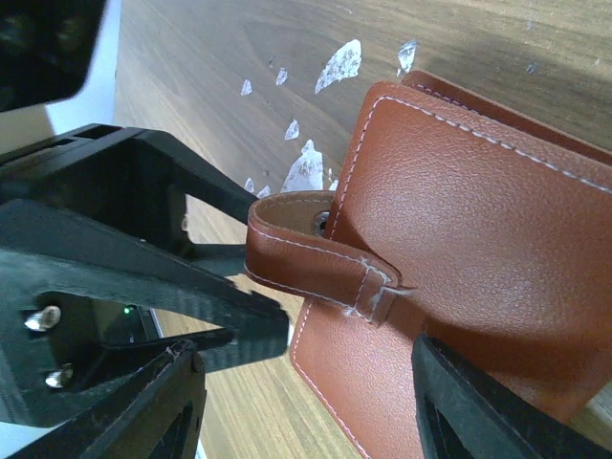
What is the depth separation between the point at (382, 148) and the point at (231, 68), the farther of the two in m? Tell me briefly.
Depth difference is 0.118 meters.

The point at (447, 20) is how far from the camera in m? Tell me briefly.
0.104 meters from the camera.

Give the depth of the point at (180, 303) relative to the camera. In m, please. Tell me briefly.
Roughly 0.095 meters from the viewpoint.

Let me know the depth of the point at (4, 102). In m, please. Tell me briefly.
0.098 meters, roughly.

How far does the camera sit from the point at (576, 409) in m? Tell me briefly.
About 0.072 meters from the camera.

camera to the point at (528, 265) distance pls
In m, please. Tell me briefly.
About 0.073 meters from the camera.

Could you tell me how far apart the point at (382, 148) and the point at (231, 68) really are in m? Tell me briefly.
My estimate is 0.150 meters.

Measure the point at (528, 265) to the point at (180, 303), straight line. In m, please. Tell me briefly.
Somewhere around 0.080 meters.

